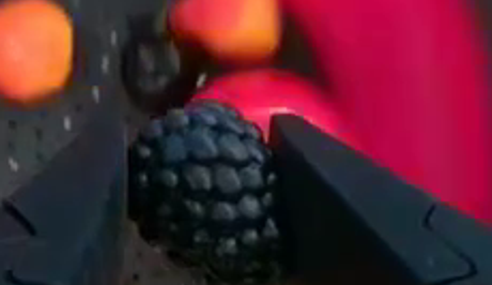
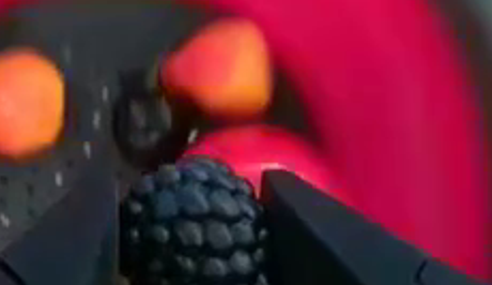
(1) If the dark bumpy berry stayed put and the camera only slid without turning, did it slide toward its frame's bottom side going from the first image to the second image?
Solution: no
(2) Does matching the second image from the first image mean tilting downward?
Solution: no
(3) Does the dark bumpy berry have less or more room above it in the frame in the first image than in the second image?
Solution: less
